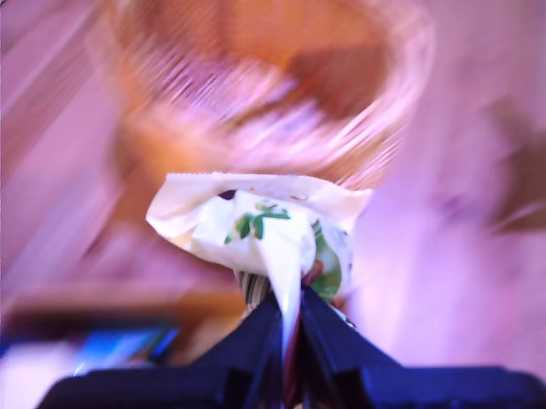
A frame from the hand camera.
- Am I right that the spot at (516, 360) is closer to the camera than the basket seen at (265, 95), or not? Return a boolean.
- true
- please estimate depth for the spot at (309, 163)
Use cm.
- about 21 centimetres
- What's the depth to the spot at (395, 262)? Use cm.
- about 30 centimetres
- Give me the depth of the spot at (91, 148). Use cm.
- about 33 centimetres
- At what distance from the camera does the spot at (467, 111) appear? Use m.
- about 0.35 metres
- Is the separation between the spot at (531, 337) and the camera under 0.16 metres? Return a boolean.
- false
